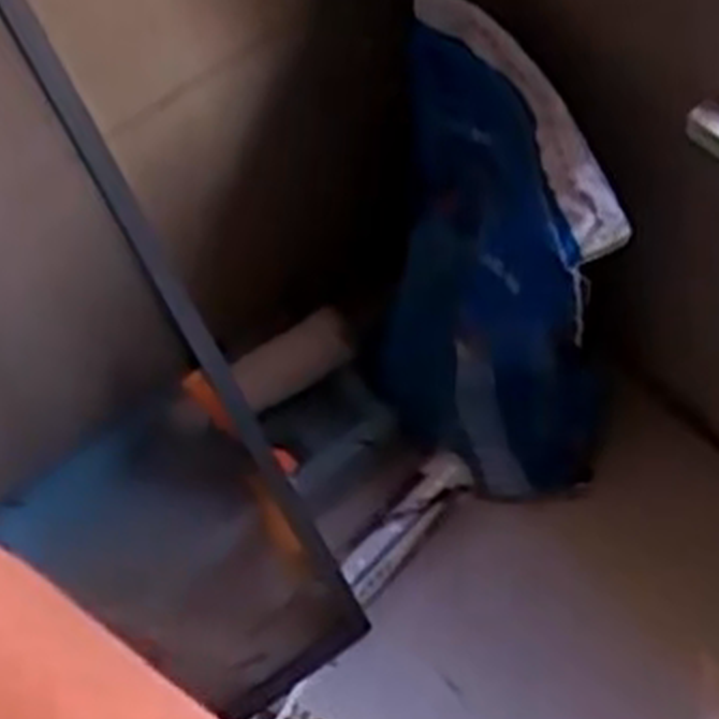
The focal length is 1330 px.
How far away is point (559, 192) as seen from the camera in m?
1.16

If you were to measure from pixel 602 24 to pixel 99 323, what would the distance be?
1.737 ft

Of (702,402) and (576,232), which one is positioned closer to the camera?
(576,232)

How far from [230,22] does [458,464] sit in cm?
50.7

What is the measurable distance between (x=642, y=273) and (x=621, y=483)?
0.26 m

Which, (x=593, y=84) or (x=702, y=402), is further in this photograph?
(x=702, y=402)

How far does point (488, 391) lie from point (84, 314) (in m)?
0.41

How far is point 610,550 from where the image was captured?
4.906ft

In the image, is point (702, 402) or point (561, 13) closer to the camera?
point (561, 13)

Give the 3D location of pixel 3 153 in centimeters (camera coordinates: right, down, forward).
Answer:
(-28.9, -16.7, 113.2)

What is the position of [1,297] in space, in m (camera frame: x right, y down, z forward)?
(-0.321, -0.055, 1.242)

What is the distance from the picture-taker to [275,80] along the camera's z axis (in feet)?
4.29

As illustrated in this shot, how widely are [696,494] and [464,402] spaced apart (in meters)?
0.29

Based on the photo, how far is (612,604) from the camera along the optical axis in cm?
152.3

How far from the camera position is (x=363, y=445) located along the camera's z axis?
4.844 ft

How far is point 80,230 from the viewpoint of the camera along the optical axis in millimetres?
1182

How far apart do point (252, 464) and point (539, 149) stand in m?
0.43

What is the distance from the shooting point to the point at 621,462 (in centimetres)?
145.8

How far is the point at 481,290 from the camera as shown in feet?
4.18

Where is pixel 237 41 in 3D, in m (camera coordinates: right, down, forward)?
(-0.114, -0.301, 1.298)

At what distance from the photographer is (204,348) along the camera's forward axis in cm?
126.6
